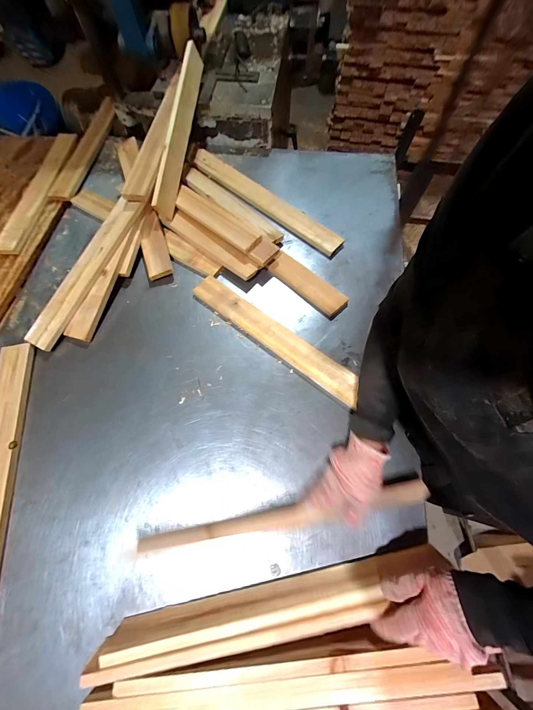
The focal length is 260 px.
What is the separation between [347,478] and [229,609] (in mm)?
254

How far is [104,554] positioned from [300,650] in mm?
334

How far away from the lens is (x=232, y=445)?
1.627 feet

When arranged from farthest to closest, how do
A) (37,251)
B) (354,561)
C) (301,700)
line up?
1. (37,251)
2. (354,561)
3. (301,700)

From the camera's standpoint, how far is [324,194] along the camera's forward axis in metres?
0.750

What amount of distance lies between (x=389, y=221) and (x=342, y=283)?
241 millimetres

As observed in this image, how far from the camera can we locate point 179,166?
0.699 metres

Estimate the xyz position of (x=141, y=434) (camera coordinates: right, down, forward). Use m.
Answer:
(-0.242, 0.154, 0.502)

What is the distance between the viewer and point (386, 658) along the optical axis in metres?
0.341

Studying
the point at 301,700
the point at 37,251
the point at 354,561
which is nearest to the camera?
the point at 301,700

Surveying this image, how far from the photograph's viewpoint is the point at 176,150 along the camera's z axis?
2.164 ft

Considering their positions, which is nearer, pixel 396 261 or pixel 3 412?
pixel 3 412

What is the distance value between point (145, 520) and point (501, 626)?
19.26 inches

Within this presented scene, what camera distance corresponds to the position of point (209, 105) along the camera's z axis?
75.2cm

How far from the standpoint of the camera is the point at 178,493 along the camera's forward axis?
0.467m

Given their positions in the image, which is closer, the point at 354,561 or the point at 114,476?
the point at 354,561

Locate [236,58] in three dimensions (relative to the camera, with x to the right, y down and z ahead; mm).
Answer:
(-86, -862, 754)

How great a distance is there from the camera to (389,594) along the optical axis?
0.345m

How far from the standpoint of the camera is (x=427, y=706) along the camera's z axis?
0.325 metres

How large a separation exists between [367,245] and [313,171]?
31.8 cm

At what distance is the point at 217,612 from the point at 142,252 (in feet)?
2.377

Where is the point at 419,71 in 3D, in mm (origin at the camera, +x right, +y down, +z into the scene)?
(740, -1371, 1253)
